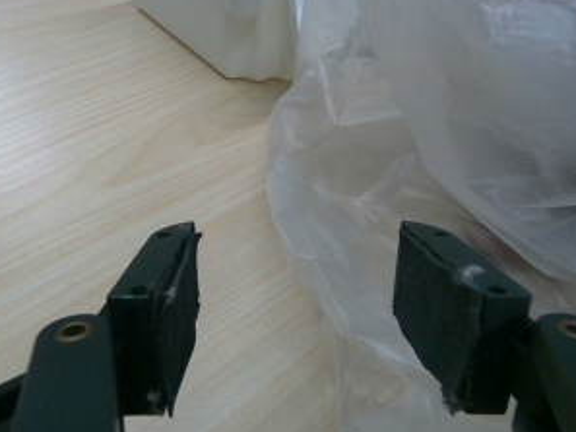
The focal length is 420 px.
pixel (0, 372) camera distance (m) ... 0.15
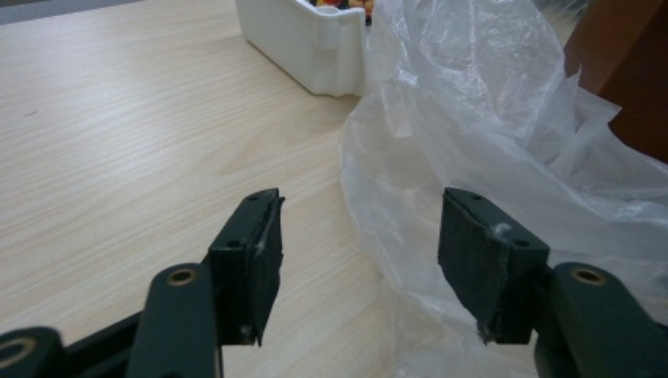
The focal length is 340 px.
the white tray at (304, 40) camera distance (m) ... 0.27
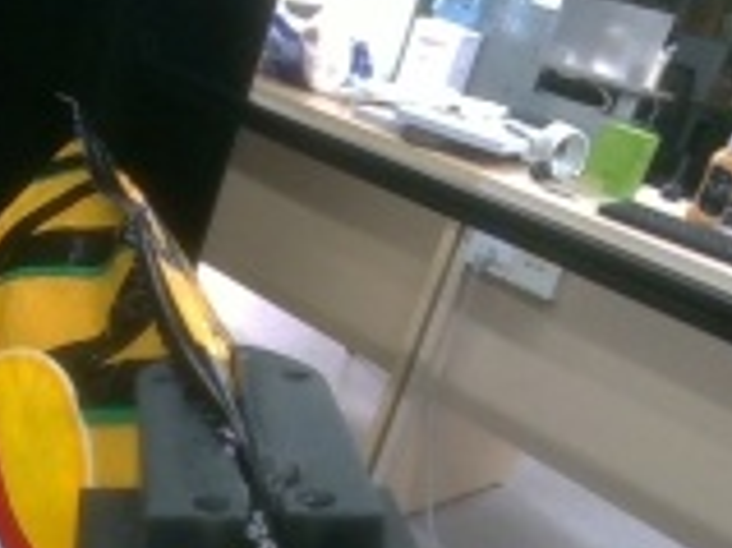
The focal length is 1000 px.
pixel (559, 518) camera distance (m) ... 2.37
